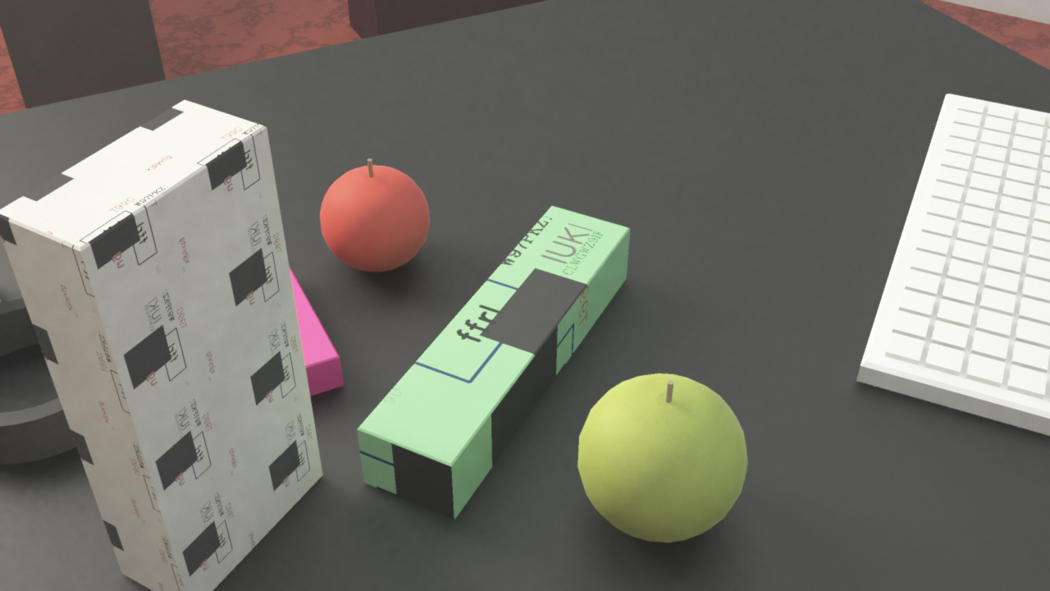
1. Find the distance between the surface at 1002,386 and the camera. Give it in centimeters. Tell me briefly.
The surface at 1002,386 has a depth from the camera of 52.2 cm.
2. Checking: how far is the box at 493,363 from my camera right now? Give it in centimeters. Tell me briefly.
The box at 493,363 appears at a camera distance of 50.1 cm.
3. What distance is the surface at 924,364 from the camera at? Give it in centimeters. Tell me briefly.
The camera sees the surface at 924,364 at a depth of 53.4 cm.
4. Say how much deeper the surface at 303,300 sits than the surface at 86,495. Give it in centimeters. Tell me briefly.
In this image, the surface at 303,300 is behind the surface at 86,495 by roughly 7.5 cm.
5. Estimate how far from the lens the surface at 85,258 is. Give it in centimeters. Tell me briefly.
The surface at 85,258 is at a depth of 32.8 cm.
